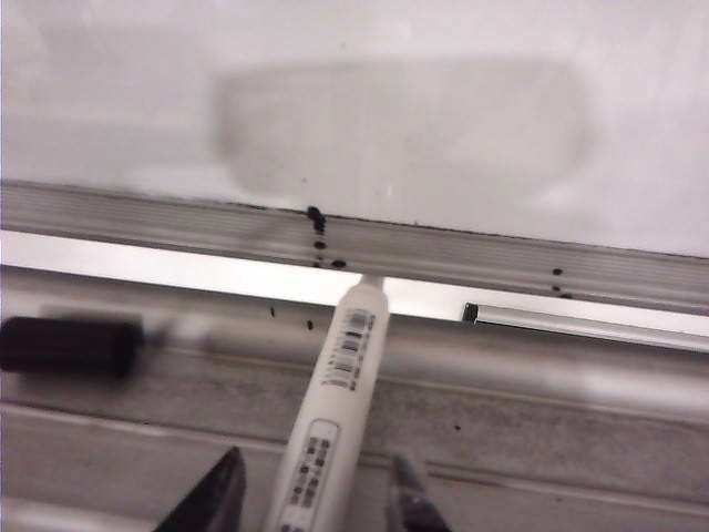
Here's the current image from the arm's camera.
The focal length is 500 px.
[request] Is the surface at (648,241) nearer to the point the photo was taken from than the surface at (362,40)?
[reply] nope
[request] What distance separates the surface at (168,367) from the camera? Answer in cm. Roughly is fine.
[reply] 14
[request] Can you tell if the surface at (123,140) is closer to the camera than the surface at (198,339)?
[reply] yep
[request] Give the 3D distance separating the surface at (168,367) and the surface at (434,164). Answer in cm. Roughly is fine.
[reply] 9
